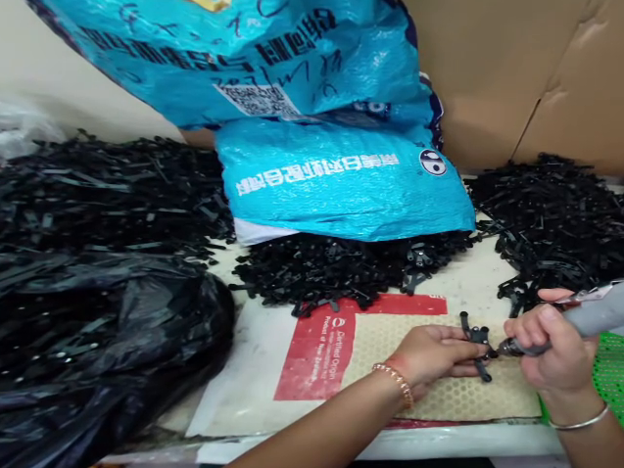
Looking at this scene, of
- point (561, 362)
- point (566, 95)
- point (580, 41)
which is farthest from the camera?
point (566, 95)

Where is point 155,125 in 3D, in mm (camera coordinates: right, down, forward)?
(-269, -270, 711)

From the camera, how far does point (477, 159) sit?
1.875 feet

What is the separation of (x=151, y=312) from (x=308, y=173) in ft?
0.83

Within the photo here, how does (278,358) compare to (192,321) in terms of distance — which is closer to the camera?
(192,321)

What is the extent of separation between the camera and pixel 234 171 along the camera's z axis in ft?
1.60

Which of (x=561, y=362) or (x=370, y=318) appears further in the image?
(x=370, y=318)

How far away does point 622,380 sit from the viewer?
27.9 centimetres

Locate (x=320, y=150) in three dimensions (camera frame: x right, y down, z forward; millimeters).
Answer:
(14, -144, 423)

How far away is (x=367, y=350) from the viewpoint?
0.38 m

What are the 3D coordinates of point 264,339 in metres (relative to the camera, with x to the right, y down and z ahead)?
(-0.055, 0.179, 0.440)

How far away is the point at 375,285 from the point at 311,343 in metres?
0.12

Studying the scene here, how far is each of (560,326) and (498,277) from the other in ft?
0.81

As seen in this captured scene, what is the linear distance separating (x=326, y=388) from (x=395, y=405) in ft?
0.39

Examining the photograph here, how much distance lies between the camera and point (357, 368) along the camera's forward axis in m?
0.37

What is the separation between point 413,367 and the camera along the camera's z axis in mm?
281

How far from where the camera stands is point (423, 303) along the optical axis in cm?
42.9

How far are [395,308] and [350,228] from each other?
0.17 m

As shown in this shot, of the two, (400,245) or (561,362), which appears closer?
(561,362)

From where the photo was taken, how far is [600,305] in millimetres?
183

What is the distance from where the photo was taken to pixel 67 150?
1.974 ft

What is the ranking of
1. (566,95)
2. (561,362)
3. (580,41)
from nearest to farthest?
1. (561,362)
2. (580,41)
3. (566,95)

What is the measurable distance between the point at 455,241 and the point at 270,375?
33.3 centimetres
